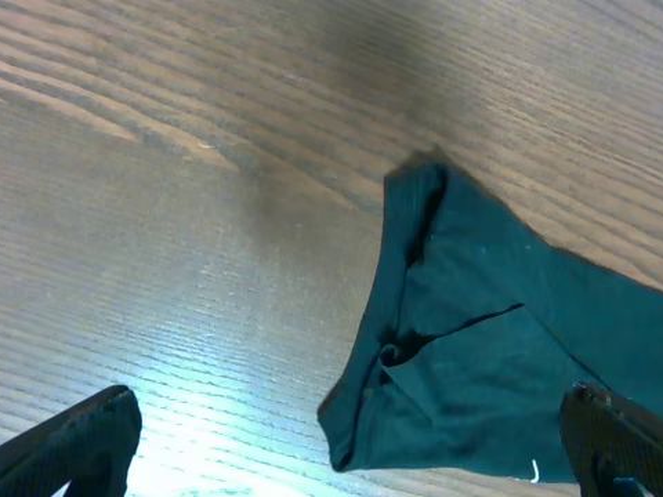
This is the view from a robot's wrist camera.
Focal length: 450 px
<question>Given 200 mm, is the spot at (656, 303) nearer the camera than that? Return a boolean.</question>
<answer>False</answer>
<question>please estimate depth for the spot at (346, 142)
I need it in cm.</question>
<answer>About 29 cm</answer>
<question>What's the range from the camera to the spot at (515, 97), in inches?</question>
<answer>About 12 in</answer>
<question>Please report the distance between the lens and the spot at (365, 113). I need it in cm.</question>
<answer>About 29 cm</answer>
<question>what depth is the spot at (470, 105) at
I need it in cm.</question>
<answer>About 30 cm</answer>
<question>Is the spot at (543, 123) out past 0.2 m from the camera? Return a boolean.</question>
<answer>True</answer>
